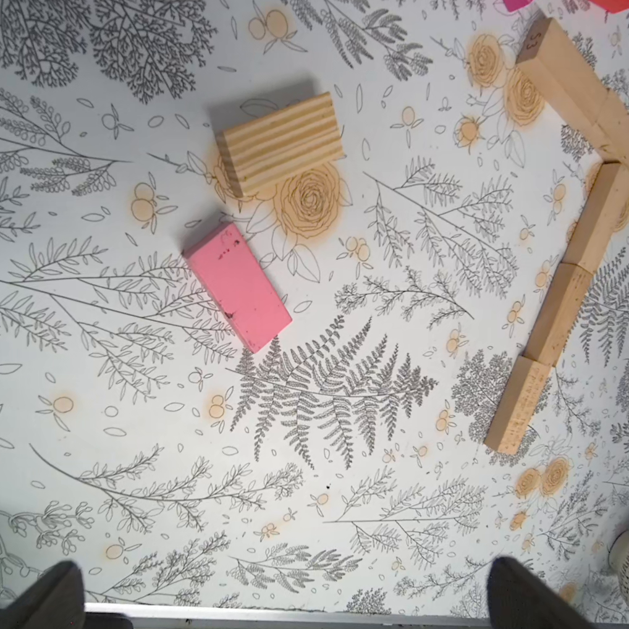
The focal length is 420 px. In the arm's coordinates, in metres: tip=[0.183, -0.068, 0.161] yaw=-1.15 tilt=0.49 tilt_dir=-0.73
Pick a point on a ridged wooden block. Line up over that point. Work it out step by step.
Ridged wooden block: at (280, 144)
Where the gripper would land: (158, 372)
Gap right in the image ~ 0.063 m
Gap up in the image ~ 0.106 m
Image right, in the arm's axes = (cos(yaw), sin(yaw)) = (cos(-1.15), sin(-1.15)) = (0.408, -0.913)
Image up, in the arm's axes = (-sin(yaw), cos(yaw)) = (0.913, 0.408)
Move = gap right * image right + gap up * image up = 0.063 * (0.408, -0.913) + 0.106 * (0.913, 0.408) = (0.122, -0.014) m
New position = tip + move = (0.183, -0.068) + (0.122, -0.014) = (0.305, -0.082) m
Distance to move = sqrt(0.122**2 + (-0.014)**2) = 0.123 m
Lined up before the move (within 0.02 m)? 0.123 >= 0.02, so no
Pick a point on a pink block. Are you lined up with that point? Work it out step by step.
Pink block: at (235, 288)
Where the gripper would land: (158, 372)
Gap right in the image ~ 0.038 m
Gap up in the image ~ 0.041 m
Image right, in the arm's axes = (cos(yaw), sin(yaw)) = (cos(-1.15), sin(-1.15)) = (0.408, -0.913)
Image up, in the arm's axes = (-sin(yaw), cos(yaw)) = (0.913, 0.408)
Move = gap right * image right + gap up * image up = 0.038 * (0.408, -0.913) + 0.041 * (0.913, 0.408) = (0.053, -0.018) m
New position = tip + move = (0.183, -0.068) + (0.053, -0.018) = (0.236, -0.086) m
Distance to move = sqrt(0.053**2 + (-0.018)**2) = 0.056 m
Lined up (within 0.02 m)? 0.056 >= 0.02, so no
